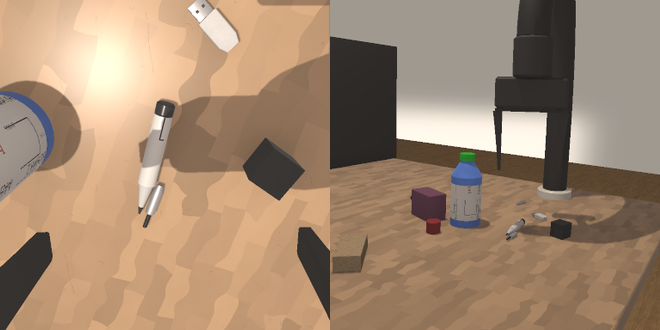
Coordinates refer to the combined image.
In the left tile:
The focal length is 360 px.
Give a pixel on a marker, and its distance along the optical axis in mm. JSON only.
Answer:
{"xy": [154, 150], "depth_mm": 257}

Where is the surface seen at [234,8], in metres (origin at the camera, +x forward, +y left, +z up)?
(0.234, -0.046, 0.105)

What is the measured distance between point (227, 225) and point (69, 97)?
6.19 inches

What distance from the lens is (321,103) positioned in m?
0.252

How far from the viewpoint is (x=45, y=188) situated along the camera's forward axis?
287mm

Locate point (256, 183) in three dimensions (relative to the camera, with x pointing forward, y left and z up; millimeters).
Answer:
(246, -64, -13)

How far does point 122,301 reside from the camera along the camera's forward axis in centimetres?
32.1

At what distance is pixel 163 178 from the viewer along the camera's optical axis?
27.9 centimetres

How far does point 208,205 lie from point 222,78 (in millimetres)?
101

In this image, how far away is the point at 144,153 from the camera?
0.273m

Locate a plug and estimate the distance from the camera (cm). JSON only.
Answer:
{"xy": [153, 202], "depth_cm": 27.7}

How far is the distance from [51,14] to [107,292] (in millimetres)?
226

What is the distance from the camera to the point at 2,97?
0.244 meters

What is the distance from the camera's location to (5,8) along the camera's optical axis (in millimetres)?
244

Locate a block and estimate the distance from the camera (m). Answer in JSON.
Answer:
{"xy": [272, 169], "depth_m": 0.242}

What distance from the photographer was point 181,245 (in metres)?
0.299
